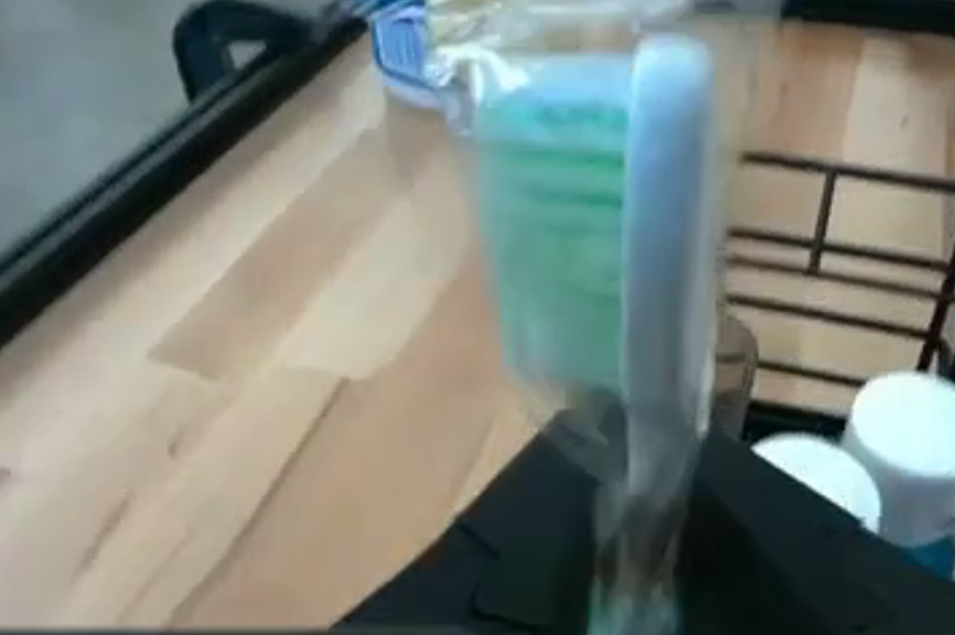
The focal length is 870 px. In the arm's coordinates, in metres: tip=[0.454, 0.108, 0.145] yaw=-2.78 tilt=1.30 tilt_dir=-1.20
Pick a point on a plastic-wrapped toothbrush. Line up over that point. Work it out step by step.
Plastic-wrapped toothbrush: pixel (612, 211)
Where the gripper would land: (631, 451)
Offset right in the image ≈ -0.003 m
Offset up in the image ≈ -0.006 m (as if seen from straight overhead; perspective puts the point's pixel above the landing spot)
Image right, in the arm's axes = (cos(yaw), sin(yaw)) = (cos(-2.78), sin(-2.78)) = (-0.935, -0.354)
Image up, in the arm's axes = (-sin(yaw), cos(yaw)) = (0.354, -0.935)
Move = offset right * image right + offset up * image up = -0.003 * (-0.935, -0.354) + (-0.006) * (0.354, -0.935) = (0.001, 0.007) m
Goal = tip + move = (0.454, 0.108) + (0.001, 0.007) = (0.455, 0.115) m
Distance to move = sqrt(0.001^2 + 0.007^2) = 0.007 m
Lined up before the move (within 0.02 m)? 0.007 < 0.02, so yes
